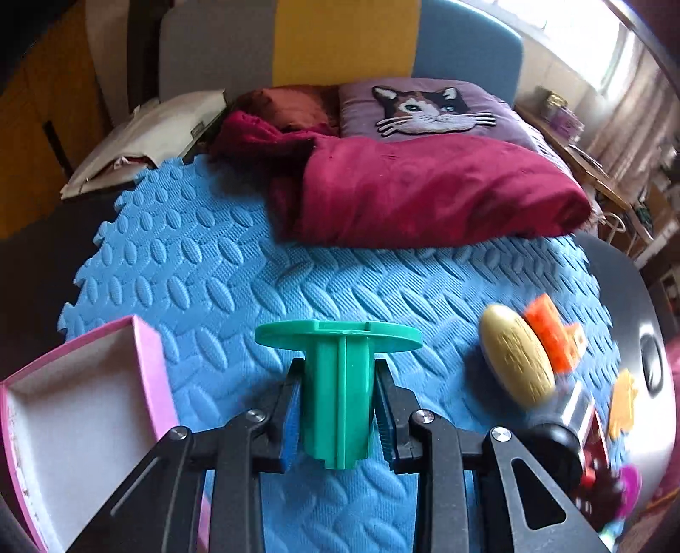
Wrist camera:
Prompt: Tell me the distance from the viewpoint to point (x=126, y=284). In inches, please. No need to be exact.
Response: 6 inches.

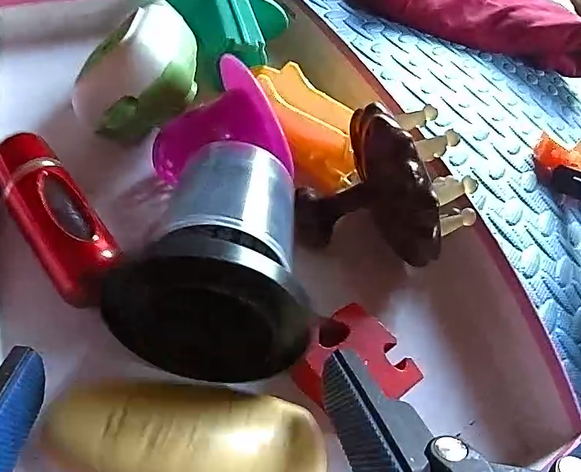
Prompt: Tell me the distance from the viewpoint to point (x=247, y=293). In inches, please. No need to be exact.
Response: 4 inches.

